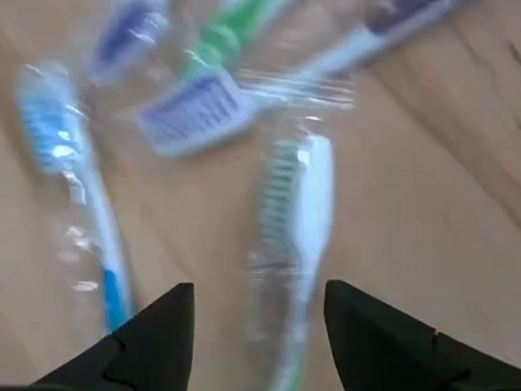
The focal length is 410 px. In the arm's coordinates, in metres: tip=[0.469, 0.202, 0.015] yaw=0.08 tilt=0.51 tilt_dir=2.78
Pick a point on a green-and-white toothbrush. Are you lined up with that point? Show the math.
Green-and-white toothbrush: pixel (295, 262)
Spot straight below the gripper: (283, 282)
Error right in the picture ~ 0.004 m
Error up in the picture ~ 0.007 m
Picture right, in the arm's axes = (cos(yaw), sin(yaw)) = (cos(0.08), sin(0.08)) = (0.997, 0.080)
Picture up, in the arm's axes = (-sin(yaw), cos(yaw)) = (-0.080, 0.997)
Move = error right * picture right + error up * picture up = 0.004 * (0.997, 0.080) + 0.007 * (-0.080, 0.997) = (0.003, 0.007) m
New position = tip + move = (0.469, 0.202) + (0.003, 0.007) = (0.472, 0.209) m
Length of the move = sqrt(0.003**2 + 0.007**2) = 0.008 m
Lined up (within 0.02 m)? 0.008 < 0.02, so yes
